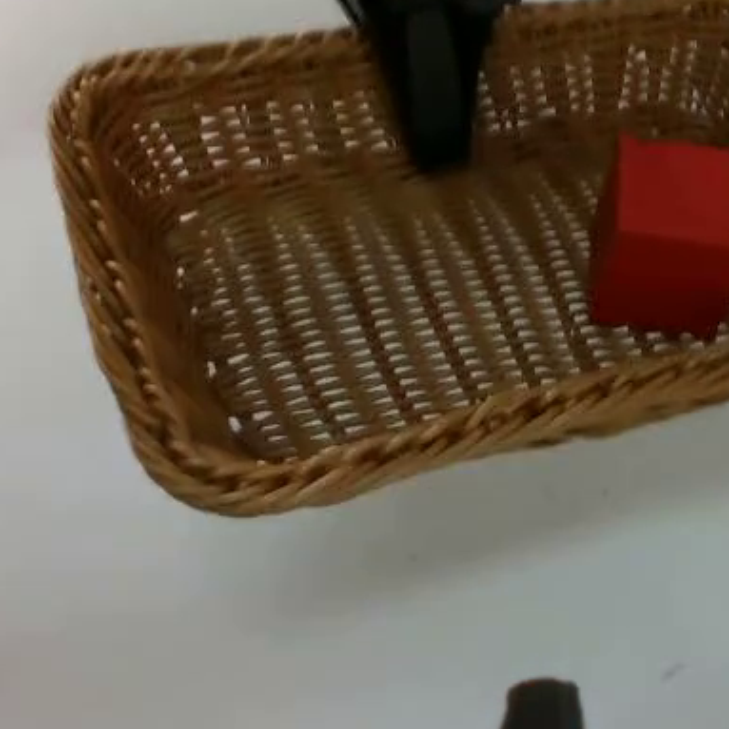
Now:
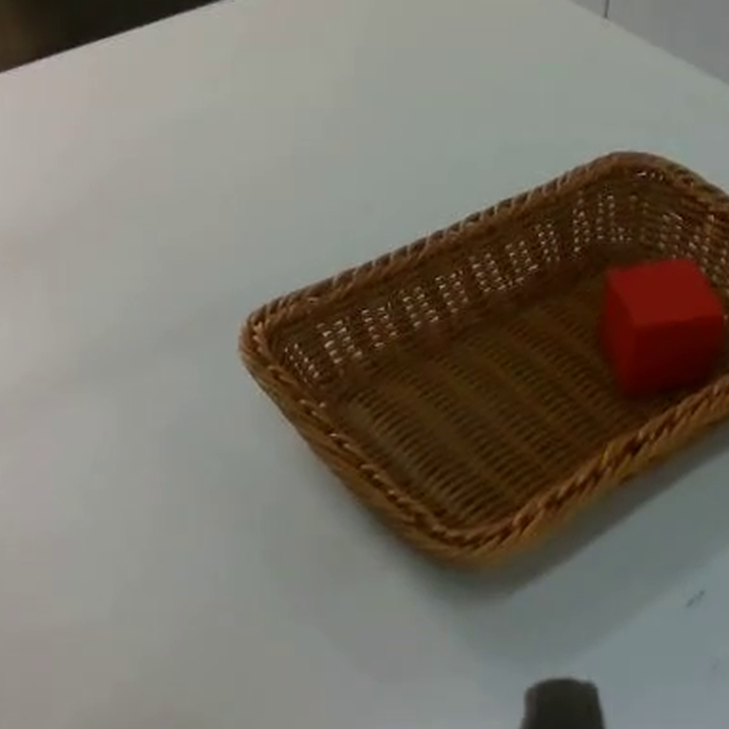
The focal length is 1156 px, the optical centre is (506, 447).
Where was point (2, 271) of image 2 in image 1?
[19, 137]
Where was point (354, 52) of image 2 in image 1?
out of view
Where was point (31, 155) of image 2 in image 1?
[76, 1]
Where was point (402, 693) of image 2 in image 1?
[343, 718]
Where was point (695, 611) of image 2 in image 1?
[668, 685]
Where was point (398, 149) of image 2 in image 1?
hidden
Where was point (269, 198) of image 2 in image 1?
hidden
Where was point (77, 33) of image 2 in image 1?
out of view
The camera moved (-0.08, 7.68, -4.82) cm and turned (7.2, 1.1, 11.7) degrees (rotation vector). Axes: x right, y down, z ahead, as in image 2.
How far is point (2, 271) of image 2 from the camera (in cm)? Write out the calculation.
In image 1: (19, 137)
Lens distortion: small
Corrected for the turn = (19, 137) rotated by (-7.2, -1.1, -11.7) degrees = (-35, 391)
Parallax in y = 391 − 271 = 120 px
Pixels from centre = 391 − 447 = -56 px
Depth = (focal length × move down − pixels from centre × move ahead) ÷ parallax = (1156 × 7.68 − (-56) × (-4.82)) ÷ 120 = (8878.08 − 269.92) ÷ 120 = 8608.16 ÷ 120 = 71.7 cm
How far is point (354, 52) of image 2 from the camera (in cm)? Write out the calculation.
In image 1: out of view, so can't triangulate
Depth ≈ 93.1 cm
